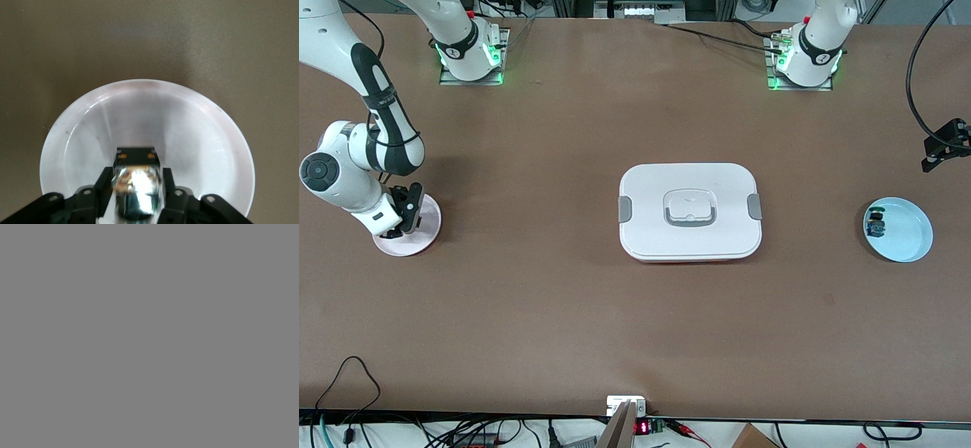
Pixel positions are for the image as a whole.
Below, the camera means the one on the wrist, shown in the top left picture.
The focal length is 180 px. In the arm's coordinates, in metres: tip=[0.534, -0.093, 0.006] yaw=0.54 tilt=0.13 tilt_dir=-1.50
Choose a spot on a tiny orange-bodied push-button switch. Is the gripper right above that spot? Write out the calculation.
Tiny orange-bodied push-button switch: at (136, 179)
Spot straight below the gripper: (138, 178)
Error right in the picture ≈ 0.003 m
Error up in the picture ≈ 0.023 m
Picture right, in the arm's axes = (cos(yaw), sin(yaw)) = (cos(0.54), sin(0.54)) = (0.858, 0.514)
Picture up, in the arm's axes = (-sin(yaw), cos(yaw)) = (-0.514, 0.858)
Move = error right · picture right + error up · picture up = 0.003 · (0.858, 0.514) + 0.023 · (-0.514, 0.858) = (-0.009, 0.021) m
New position = tip + move = (0.534, -0.093) + (-0.009, 0.021) = (0.525, -0.072) m
Distance to move = √((-0.009)² + 0.021²) = 0.023 m
Lined up (within 0.02 m)? 0.023 ≥ 0.02, so no
